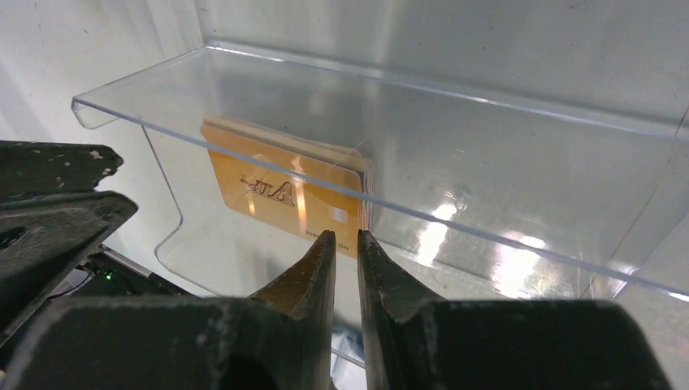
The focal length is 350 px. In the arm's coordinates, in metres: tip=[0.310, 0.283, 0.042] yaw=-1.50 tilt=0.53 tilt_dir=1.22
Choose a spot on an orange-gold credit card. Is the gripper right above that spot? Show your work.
Orange-gold credit card: pixel (307, 201)
Spot straight below the gripper: (355, 224)
Offset right in the image: about -0.025 m
Offset up in the image: about 0.004 m
Image right, in the arm's axes = (cos(yaw), sin(yaw)) = (cos(-1.50), sin(-1.50)) = (0.071, -0.997)
Image up, in the arm's axes = (-sin(yaw), cos(yaw)) = (0.997, 0.071)
Move = offset right * image right + offset up * image up = -0.025 * (0.071, -0.997) + 0.004 * (0.997, 0.071) = (0.002, 0.025) m
Target = tip + move = (0.310, 0.283) + (0.002, 0.025) = (0.312, 0.308) m
Length of the move = sqrt(0.002^2 + 0.025^2) = 0.025 m
Lined up (within 0.02 m)? 0.025 >= 0.02, so no
